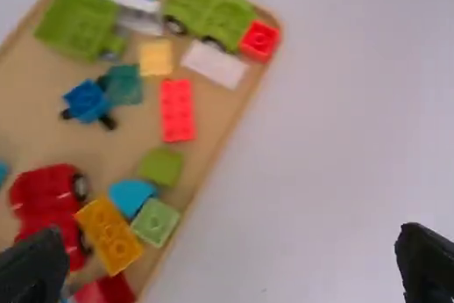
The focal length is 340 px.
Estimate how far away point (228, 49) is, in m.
0.359
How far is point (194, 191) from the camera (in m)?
0.333
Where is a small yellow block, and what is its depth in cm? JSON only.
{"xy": [116, 243], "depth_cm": 29.6}
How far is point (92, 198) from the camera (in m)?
0.330
